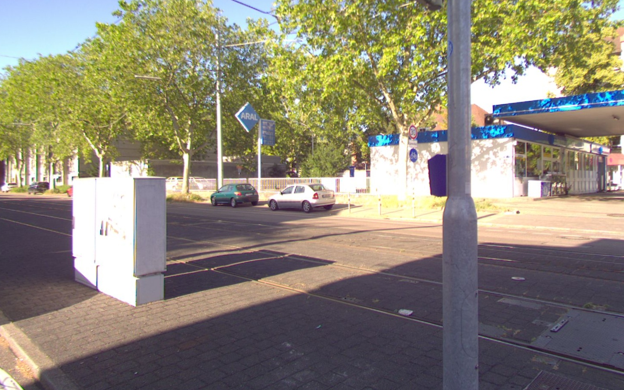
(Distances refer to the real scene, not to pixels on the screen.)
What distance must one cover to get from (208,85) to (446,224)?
1138 inches

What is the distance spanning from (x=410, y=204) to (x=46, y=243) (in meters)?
15.0

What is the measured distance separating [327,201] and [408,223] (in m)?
6.68

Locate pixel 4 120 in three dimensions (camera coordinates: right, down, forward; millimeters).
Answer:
(-38018, -9075, 55930)

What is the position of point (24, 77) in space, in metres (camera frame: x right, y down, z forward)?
(-33.03, -13.21, 51.60)

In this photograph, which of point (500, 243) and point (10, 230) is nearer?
point (500, 243)

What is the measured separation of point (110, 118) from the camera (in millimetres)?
40757

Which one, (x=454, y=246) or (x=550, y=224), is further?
(x=550, y=224)

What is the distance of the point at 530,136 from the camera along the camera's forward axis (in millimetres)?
23498

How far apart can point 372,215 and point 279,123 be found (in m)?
38.6

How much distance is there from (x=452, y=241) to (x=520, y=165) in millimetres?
16091

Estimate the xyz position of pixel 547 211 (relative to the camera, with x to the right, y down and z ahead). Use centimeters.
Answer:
(990, 67, 1730)

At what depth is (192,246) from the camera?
9.49 meters

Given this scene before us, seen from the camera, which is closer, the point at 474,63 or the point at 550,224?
the point at 474,63

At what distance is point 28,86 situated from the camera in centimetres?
4418

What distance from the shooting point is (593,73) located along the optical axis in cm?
4791

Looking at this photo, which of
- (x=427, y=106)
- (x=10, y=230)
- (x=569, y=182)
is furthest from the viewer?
(x=569, y=182)

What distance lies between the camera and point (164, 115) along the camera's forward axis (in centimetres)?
3856

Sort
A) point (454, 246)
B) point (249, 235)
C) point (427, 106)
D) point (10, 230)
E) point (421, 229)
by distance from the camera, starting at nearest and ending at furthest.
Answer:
point (454, 246) < point (249, 235) < point (421, 229) < point (10, 230) < point (427, 106)

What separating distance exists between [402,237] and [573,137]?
27.3 meters

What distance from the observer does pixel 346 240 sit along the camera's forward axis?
9.70 meters

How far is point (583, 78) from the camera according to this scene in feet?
155

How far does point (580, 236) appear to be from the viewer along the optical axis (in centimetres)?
1073
